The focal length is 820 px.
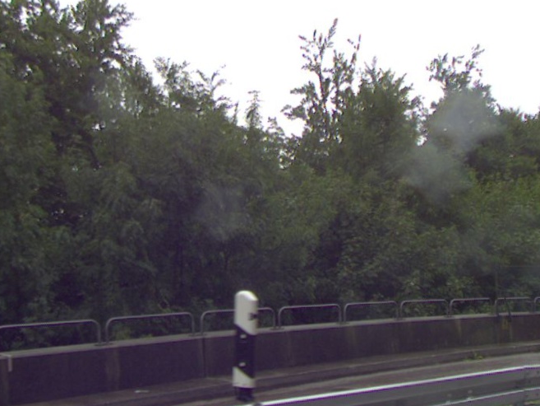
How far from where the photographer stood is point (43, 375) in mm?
11585

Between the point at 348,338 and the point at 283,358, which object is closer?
the point at 283,358

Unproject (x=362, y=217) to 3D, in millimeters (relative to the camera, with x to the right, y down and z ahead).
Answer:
(2652, 451, 24387)

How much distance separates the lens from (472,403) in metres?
6.56

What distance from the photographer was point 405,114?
29448 millimetres

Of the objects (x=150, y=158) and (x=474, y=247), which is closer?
(x=150, y=158)

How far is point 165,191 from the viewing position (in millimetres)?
18831

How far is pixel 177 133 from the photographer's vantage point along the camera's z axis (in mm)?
18338

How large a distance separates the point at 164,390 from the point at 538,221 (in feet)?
75.8

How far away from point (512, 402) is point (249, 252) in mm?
16348

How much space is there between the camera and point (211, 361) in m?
14.0

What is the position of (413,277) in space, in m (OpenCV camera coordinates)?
(4.00, 2.06, 23.52)

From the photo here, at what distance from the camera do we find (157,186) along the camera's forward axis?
61.6 feet

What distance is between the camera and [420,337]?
18.6 metres

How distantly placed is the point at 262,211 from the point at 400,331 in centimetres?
514

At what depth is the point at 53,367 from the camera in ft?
38.5

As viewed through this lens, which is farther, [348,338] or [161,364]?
[348,338]

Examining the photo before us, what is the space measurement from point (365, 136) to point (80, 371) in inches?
711

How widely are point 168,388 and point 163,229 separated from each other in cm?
716

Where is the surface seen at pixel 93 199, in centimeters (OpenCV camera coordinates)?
(-409, -8, 1856)

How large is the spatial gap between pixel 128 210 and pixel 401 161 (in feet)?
38.4

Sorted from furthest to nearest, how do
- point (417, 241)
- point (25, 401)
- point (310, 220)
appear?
point (417, 241), point (310, 220), point (25, 401)

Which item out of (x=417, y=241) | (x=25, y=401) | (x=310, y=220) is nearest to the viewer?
(x=25, y=401)
